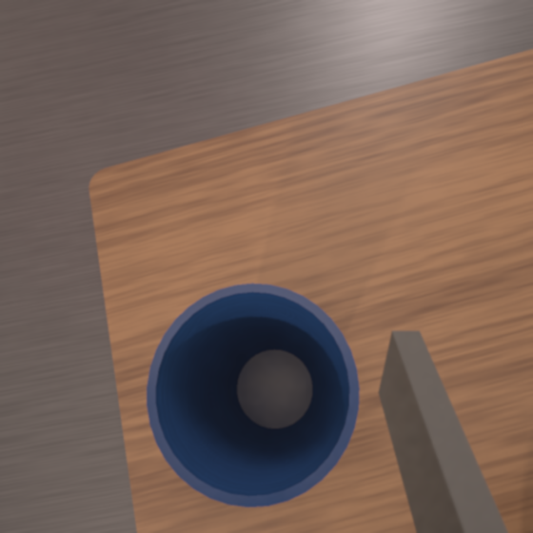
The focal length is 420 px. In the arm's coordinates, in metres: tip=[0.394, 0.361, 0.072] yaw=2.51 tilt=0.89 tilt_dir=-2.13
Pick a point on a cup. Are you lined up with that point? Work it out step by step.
Cup: pixel (252, 395)
Spot straight below the gripper: (249, 377)
Gap right in the image ≈ 0.002 m
Gap up in the image ≈ -0.010 m
Image right, in the arm's axes = (cos(yaw), sin(yaw)) = (cos(2.51), sin(2.51)) = (-0.807, 0.590)
Image up, in the arm's axes = (-sin(yaw), cos(yaw)) = (-0.590, -0.807)
Move = gap right · image right + gap up · image up = 0.002 · (-0.807, 0.590) + (-0.010) · (-0.590, -0.807) = (0.004, 0.009) m
New position = tip + move = (0.394, 0.361) + (0.004, 0.009) = (0.398, 0.370) m
Distance to move = √(0.004² + 0.009²) = 0.010 m
Lined up (within 0.02 m)? 0.010 < 0.02, so yes
